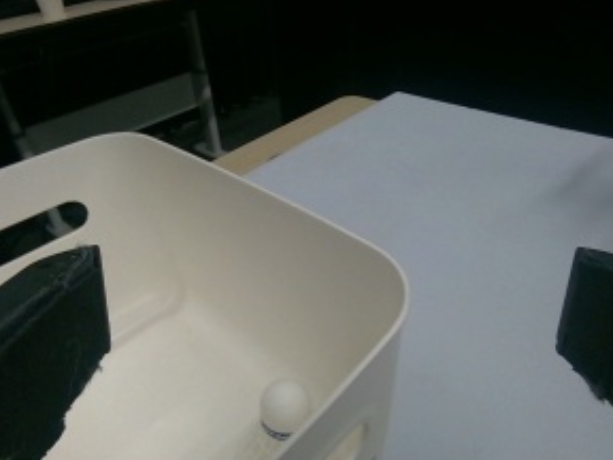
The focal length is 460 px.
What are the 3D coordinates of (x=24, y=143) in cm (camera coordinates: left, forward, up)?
(94.0, 150.1, 28.7)

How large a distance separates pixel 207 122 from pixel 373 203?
5.172ft

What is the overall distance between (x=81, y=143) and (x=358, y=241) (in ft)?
0.698

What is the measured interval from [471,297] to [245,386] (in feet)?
0.648

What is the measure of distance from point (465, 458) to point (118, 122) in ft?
5.993

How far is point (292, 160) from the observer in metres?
0.610

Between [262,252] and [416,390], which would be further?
[416,390]

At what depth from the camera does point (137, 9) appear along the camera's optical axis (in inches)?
42.77

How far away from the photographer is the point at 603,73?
82.9 cm

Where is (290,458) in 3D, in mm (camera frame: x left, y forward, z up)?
(5, 138, -69)

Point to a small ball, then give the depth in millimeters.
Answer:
(286, 409), 222 millimeters

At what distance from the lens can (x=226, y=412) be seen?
301 millimetres

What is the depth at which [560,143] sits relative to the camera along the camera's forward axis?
0.592 metres

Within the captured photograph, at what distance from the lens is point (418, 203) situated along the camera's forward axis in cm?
50.5

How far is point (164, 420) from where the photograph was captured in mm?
298

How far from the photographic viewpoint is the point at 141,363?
0.336 meters

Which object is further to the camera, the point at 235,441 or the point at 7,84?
the point at 7,84

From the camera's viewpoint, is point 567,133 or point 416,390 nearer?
point 416,390
